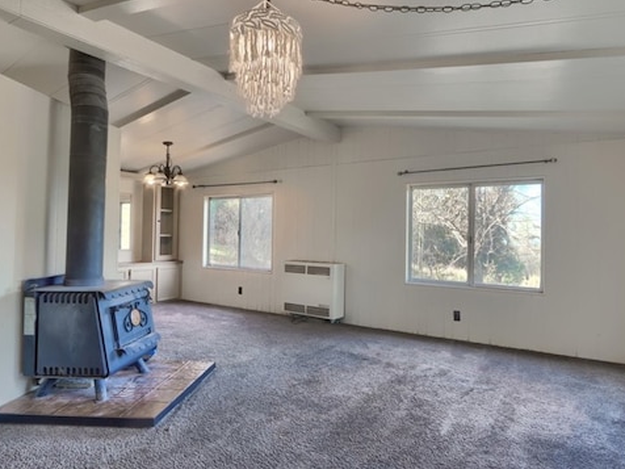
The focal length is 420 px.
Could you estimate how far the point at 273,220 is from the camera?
6.28 meters

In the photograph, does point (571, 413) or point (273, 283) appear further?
point (273, 283)

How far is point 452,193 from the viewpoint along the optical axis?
184 inches

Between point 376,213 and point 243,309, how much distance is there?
267 cm

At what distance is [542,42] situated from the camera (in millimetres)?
2186

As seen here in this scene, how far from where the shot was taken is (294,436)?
2481 millimetres

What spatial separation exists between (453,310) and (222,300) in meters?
3.81

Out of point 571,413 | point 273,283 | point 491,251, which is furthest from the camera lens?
point 273,283

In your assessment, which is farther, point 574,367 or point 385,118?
point 385,118

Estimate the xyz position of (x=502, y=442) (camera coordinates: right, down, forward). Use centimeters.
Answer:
(109, 119, 233)

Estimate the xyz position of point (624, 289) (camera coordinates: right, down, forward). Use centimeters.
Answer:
(287, 51, 359)

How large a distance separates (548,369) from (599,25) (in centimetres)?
282

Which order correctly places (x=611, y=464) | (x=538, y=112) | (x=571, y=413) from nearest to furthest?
(x=611, y=464)
(x=571, y=413)
(x=538, y=112)

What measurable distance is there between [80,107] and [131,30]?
2.13 ft

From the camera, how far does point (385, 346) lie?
14.4ft

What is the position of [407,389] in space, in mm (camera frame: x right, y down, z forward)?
(736, 1184, 3158)

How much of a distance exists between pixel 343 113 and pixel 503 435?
333cm

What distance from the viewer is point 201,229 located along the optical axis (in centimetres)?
714

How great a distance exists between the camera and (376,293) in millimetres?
5212

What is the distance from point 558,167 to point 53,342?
175 inches

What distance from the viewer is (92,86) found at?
3.03m

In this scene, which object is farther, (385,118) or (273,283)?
(273,283)

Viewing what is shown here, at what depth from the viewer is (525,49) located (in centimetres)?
230
